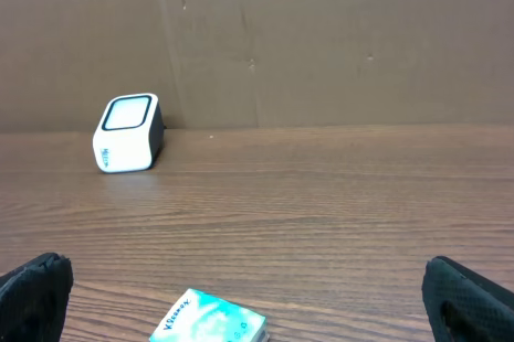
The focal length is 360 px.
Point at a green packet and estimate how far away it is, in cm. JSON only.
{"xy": [203, 319], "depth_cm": 26.5}
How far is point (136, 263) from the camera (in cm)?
37.2
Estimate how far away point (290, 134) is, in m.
0.613
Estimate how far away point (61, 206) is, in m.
0.492
